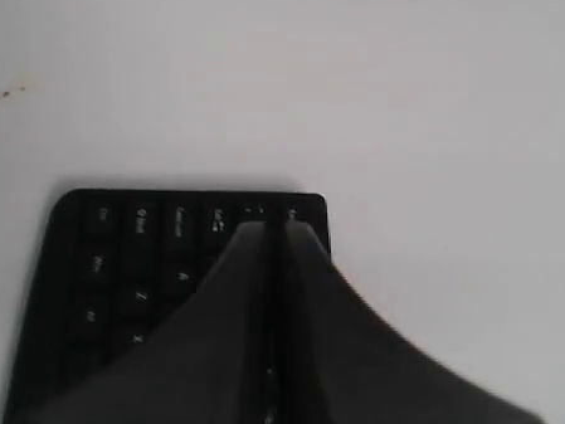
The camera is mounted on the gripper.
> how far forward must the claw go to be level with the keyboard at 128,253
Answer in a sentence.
It's 16.0 centimeters.
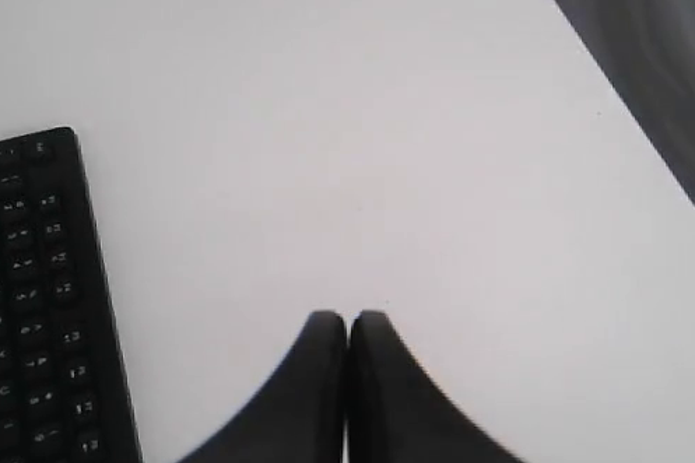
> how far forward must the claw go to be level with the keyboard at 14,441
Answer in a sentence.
It's 18.0 centimeters.
